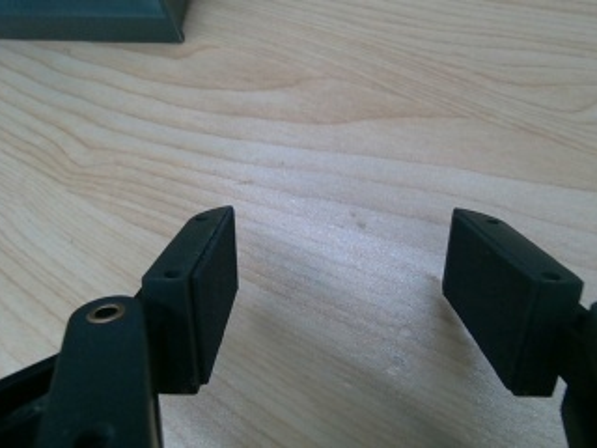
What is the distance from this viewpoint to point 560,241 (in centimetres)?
11.6

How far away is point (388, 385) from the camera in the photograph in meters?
0.104

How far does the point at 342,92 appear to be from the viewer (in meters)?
0.153

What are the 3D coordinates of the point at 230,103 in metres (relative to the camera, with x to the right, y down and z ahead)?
(-0.026, -0.047, 0.158)

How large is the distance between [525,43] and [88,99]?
6.97 inches

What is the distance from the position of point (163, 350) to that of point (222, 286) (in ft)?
0.065

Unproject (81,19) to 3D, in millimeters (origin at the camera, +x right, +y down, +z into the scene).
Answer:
(-96, -91, 181)

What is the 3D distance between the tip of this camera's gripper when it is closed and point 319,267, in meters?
0.012

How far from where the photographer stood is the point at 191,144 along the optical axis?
151mm

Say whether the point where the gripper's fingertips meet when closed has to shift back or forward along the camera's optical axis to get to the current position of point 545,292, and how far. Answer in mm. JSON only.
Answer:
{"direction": "back", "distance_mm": 45}

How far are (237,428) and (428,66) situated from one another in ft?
0.459

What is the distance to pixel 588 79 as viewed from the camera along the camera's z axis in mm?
142

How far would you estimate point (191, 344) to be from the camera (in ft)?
0.236

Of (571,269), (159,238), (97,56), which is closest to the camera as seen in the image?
(571,269)

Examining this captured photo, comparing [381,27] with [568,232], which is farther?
[381,27]

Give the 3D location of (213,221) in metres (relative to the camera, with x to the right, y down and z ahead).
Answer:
(-0.019, -0.001, 0.092)

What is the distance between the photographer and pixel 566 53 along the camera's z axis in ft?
0.488

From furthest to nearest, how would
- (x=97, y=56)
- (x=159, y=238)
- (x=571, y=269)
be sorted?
(x=97, y=56), (x=159, y=238), (x=571, y=269)

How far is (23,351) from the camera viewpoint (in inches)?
4.75

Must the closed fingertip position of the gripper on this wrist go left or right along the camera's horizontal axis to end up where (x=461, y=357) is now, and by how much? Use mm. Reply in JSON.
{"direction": "right", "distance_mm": 31}

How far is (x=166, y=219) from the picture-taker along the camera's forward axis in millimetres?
137

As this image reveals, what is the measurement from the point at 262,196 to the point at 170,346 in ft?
0.233

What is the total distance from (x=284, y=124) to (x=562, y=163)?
0.309 ft

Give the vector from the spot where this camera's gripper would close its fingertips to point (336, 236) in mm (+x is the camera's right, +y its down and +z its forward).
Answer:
(0, -3, 14)

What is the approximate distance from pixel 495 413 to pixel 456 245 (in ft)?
0.143

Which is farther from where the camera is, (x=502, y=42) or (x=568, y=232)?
(x=502, y=42)

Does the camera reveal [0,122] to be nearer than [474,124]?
No
